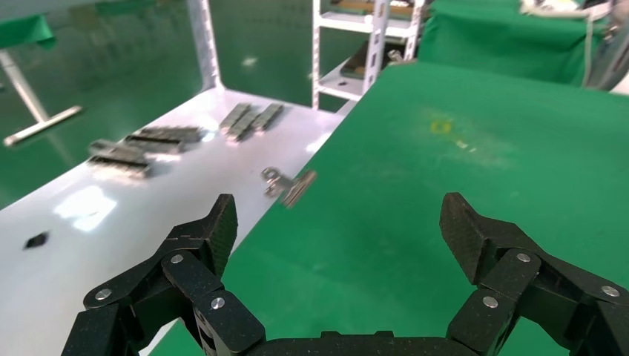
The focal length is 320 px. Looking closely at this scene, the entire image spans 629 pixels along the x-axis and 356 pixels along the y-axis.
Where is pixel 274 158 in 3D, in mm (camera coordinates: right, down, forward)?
(-85, -49, 669)

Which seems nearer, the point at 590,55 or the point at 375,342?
the point at 375,342

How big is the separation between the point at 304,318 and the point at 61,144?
246.1 cm

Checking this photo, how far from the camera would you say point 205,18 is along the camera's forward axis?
0.799 metres

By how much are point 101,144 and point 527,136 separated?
0.816 m

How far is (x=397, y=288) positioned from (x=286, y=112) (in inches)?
22.55

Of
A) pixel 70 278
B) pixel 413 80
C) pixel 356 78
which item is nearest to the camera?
pixel 70 278

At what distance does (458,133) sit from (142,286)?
542 mm

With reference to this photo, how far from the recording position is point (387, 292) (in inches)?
12.76

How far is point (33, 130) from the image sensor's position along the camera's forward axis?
2176mm

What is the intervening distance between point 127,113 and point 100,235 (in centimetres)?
218.6

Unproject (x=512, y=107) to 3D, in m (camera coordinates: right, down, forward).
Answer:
(0.375, -0.141, 0.607)

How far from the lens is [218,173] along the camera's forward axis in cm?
62.7

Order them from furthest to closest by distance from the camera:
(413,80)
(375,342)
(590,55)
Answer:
(590,55) > (413,80) > (375,342)

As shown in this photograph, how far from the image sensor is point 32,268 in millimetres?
492

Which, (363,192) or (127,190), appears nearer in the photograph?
(363,192)

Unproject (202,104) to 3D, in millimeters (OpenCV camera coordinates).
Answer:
(-291, -201, 830)

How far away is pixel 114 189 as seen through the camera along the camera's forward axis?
1.995 ft

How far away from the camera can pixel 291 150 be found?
69.0cm

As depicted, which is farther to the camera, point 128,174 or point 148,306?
point 128,174

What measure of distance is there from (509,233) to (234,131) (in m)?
0.655

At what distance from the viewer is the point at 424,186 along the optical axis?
1.448 ft

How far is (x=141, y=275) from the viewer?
100 millimetres
